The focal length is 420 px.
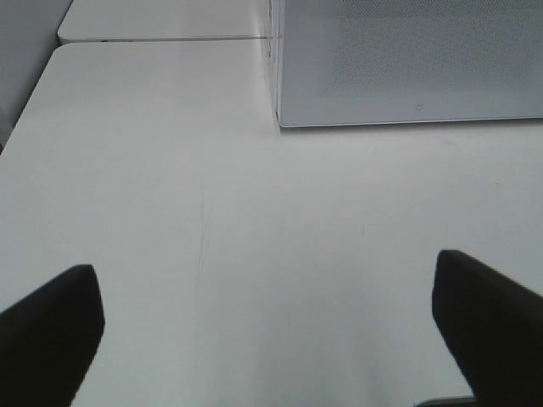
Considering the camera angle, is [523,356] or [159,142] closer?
[523,356]

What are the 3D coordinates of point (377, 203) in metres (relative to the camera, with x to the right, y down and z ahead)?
(0.120, 0.020, 0.465)

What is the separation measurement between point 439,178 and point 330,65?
18.0 centimetres

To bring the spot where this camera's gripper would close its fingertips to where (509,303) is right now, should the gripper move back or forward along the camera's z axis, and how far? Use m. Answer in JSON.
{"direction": "back", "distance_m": 0.032}

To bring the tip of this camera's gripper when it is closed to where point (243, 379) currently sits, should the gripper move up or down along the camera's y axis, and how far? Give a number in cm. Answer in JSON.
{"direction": "down", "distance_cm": 12.6}

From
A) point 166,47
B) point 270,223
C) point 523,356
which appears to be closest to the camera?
point 523,356

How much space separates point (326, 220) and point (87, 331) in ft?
1.17

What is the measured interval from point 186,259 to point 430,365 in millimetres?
239

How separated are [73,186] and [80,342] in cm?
42.7

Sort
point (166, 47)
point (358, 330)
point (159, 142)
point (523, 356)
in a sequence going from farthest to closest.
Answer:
point (166, 47) → point (159, 142) → point (358, 330) → point (523, 356)

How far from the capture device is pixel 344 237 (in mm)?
435

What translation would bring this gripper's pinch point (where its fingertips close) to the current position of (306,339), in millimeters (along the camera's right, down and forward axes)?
(32, 102, 242)

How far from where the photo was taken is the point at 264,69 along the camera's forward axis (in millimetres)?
656

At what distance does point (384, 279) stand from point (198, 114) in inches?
13.16

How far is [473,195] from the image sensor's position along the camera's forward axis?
0.47 meters

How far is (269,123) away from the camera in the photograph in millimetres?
565

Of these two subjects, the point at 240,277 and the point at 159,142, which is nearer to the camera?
the point at 240,277

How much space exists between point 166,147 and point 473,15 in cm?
38.0

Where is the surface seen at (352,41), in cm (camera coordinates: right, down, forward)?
(9.0, -15.5, 45.7)

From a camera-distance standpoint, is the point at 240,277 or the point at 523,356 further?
the point at 240,277

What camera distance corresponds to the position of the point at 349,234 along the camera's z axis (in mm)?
437

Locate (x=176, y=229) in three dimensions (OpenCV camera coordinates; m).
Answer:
(-0.099, 0.047, 0.447)

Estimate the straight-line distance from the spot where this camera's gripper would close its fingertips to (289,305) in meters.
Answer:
0.28

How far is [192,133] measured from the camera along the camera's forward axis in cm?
55.4

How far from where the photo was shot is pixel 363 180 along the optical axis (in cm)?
48.7

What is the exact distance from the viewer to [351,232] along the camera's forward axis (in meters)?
0.44

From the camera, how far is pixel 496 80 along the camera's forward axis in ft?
1.66
